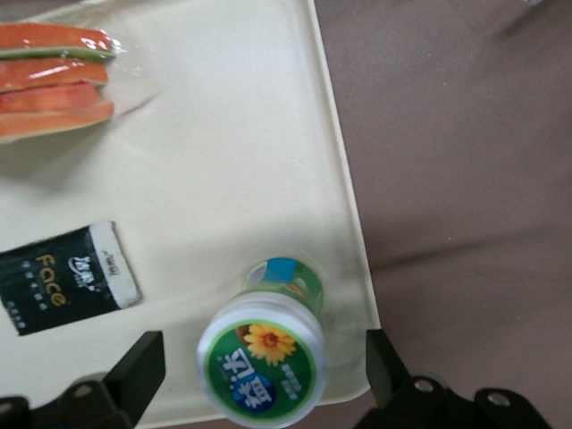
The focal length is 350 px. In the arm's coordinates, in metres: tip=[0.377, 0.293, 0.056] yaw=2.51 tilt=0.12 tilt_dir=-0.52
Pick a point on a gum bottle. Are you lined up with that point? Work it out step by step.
Gum bottle: at (264, 363)
Where the gripper would land: (268, 333)
Gap right in the picture ≈ 0.002 m
Gap up in the picture ≈ -0.004 m
Picture right, in the arm's axes = (cos(yaw), sin(yaw)) = (cos(2.51), sin(2.51)) = (-0.807, 0.590)
Picture up, in the arm's axes = (-sin(yaw), cos(yaw)) = (-0.590, -0.807)
Move = gap right × picture right + gap up × picture up = 0.002 × (-0.807, 0.590) + (-0.004) × (-0.590, -0.807) = (0.001, 0.004) m
Target = tip + move = (0.377, 0.293) + (0.001, 0.004) = (0.378, 0.297) m
Length of the move = √(0.001² + 0.004²) = 0.004 m
Lined up (within 0.02 m)? 0.004 < 0.02, so yes
